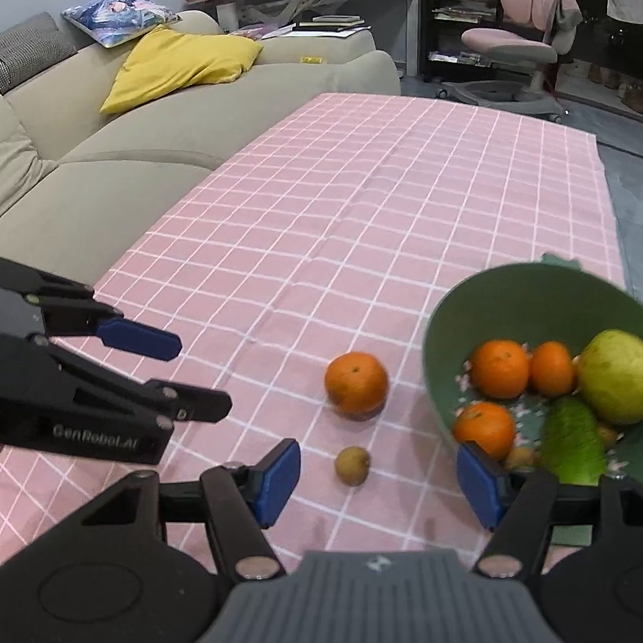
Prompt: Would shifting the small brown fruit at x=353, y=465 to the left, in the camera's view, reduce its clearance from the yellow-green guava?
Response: no

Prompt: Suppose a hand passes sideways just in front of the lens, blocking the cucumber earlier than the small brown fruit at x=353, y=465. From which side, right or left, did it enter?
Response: right

